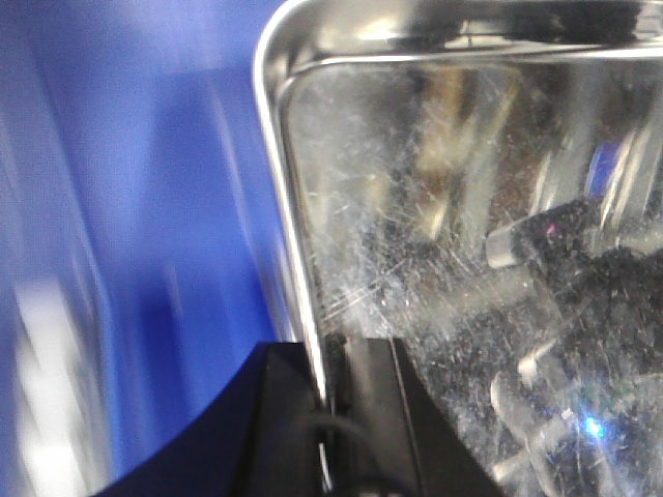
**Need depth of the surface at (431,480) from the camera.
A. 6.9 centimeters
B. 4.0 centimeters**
A

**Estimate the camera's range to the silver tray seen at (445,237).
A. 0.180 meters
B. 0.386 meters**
A

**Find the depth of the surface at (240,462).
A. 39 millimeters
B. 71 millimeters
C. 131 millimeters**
B

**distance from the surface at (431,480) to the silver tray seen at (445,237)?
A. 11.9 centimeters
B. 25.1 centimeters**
A

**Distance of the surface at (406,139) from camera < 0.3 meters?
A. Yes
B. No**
A

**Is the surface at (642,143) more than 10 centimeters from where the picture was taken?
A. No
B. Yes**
B

